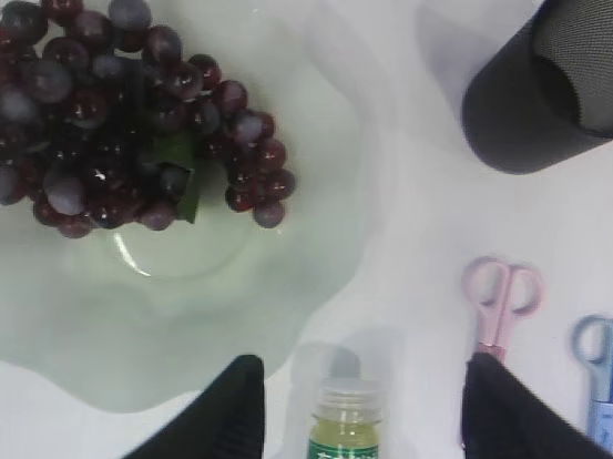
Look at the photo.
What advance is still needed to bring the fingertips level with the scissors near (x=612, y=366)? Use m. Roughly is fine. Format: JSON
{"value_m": 0.21}
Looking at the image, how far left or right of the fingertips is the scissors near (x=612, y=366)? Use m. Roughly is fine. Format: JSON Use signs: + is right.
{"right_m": 0.17}
